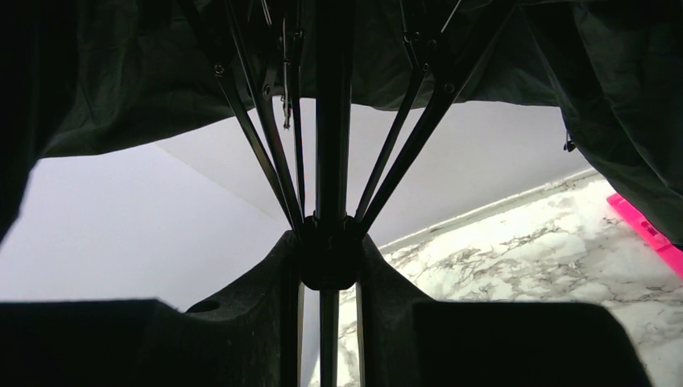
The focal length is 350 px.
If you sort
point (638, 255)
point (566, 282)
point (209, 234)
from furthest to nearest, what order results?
point (209, 234), point (566, 282), point (638, 255)

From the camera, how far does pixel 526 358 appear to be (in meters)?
0.031

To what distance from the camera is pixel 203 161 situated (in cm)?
87.9

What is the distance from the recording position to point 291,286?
10.1cm

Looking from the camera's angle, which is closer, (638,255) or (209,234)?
(638,255)

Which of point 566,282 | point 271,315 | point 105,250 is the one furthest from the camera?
point 105,250

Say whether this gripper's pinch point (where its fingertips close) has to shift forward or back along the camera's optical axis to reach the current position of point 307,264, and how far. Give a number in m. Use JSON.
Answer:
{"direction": "back", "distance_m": 0.023}

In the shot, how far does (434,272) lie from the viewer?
710 millimetres

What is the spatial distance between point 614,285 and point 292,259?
49.7 centimetres

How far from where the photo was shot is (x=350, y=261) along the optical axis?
127mm

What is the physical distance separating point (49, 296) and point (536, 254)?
0.859 m

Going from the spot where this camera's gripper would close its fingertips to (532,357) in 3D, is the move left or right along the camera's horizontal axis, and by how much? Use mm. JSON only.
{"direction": "right", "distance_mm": 22}

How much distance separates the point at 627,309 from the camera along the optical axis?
16.37 inches

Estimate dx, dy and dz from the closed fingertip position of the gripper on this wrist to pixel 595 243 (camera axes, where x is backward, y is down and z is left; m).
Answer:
(-0.343, 0.048, -0.364)

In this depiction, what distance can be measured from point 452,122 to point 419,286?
33.7 cm

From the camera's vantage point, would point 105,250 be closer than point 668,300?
No

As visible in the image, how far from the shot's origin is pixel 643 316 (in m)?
0.400

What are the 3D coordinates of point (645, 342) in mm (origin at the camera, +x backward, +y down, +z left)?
(-384, 163, -336)

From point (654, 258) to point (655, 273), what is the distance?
21 mm

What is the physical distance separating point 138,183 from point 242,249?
0.288 meters

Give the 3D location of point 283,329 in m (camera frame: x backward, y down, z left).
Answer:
(-0.090, 0.035, 0.015)

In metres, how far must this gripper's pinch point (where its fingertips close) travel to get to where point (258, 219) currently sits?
0.842

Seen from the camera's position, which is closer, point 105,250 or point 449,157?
point 449,157

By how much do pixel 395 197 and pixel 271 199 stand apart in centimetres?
33.4

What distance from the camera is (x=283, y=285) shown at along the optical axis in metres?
0.095

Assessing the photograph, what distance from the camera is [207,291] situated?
807 mm

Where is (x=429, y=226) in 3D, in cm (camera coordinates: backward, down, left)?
(-81.9, 7.3, -20.2)
